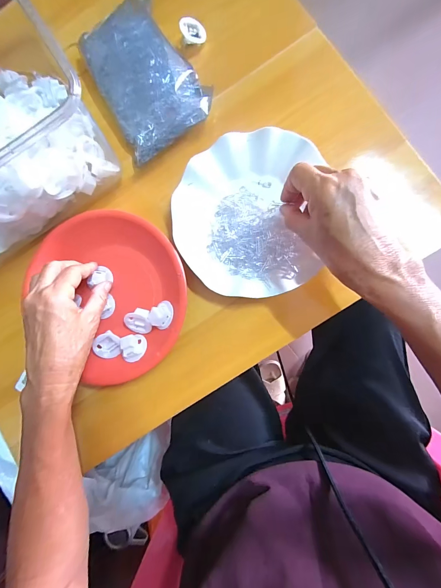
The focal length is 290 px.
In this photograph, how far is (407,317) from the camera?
22.1 centimetres

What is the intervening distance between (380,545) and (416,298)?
20.4 cm

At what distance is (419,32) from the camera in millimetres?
1070

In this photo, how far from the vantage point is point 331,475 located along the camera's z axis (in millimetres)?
321

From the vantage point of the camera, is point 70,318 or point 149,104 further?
point 149,104

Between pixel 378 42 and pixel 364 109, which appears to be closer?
pixel 364 109

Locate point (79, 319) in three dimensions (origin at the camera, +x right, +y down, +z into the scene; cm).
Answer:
(-13.9, 2.5, 28.2)

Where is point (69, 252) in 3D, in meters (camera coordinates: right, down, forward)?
(-0.184, -0.050, 0.349)

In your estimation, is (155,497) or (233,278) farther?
(155,497)

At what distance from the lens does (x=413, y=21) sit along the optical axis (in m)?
1.06

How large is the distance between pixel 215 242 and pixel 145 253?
8.4 centimetres

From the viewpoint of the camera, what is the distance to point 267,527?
0.885 ft

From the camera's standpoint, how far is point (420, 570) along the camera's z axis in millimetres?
213

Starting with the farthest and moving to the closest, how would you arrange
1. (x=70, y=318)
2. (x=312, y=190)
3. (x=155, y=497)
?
(x=155, y=497), (x=70, y=318), (x=312, y=190)

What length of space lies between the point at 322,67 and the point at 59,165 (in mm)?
322

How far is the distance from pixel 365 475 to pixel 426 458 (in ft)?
0.40

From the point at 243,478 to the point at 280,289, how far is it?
241mm

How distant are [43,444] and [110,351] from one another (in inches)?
4.39

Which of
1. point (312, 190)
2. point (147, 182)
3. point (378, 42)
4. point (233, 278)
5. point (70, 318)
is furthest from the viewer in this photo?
point (378, 42)

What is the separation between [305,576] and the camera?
0.731ft

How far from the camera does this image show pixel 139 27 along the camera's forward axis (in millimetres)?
337

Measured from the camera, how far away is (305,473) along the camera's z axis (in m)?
0.34

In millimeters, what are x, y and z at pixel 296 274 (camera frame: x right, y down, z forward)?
(82, -21, 309)
